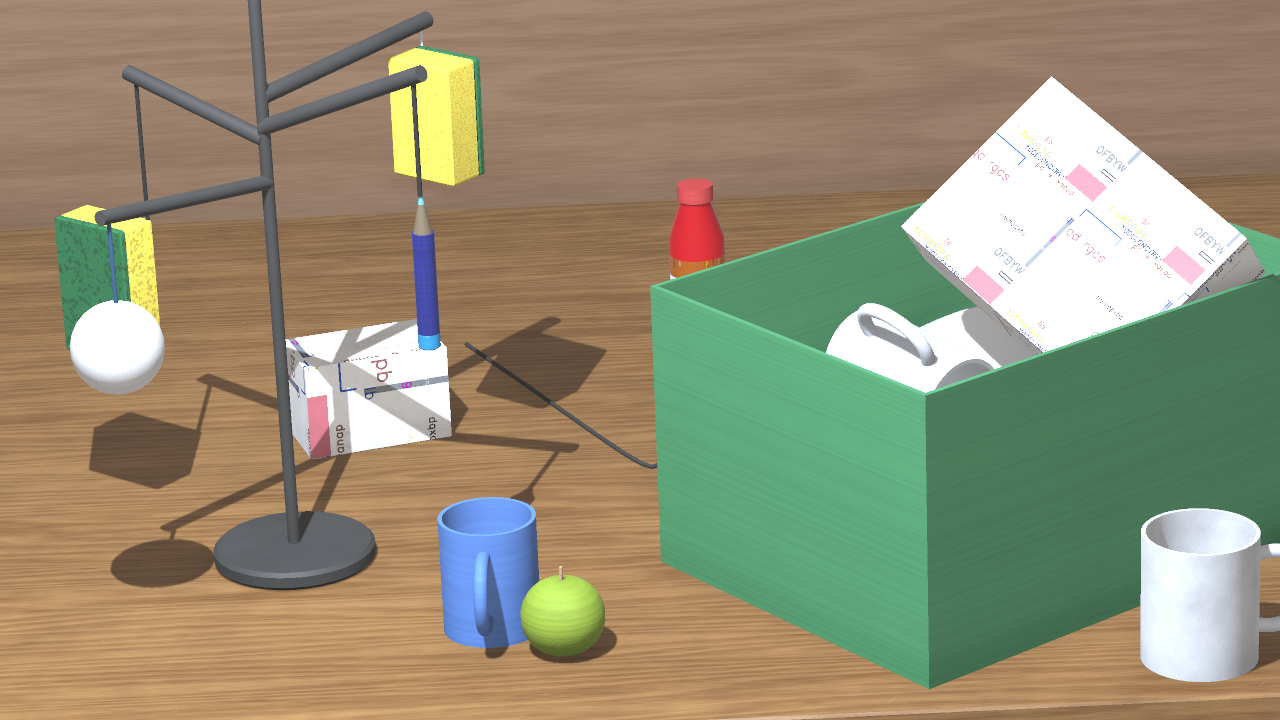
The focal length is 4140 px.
The z-distance from the camera to the ball at pixel (117, 347) is 2.90 m.
The camera is separated from the box at pixel (366, 390) by 3.31 m.
Of the pair the point at (36, 257) and the marker at pixel (425, 281), the one farther out is the point at (36, 257).
Given the point at (696, 251) and the point at (595, 636), the farther one from the lens is the point at (696, 251).
The vector from the box at pixel (366, 390) to the ball at pixel (117, 347) has a length of 0.44 m.
The z-distance from the camera to the point at (987, 328) is 3.18 m.
Taking depth into account, the point at (696, 251) and the marker at pixel (425, 281) are 0.54 m apart.
The point at (845, 484) sits 2.90 m from the camera.
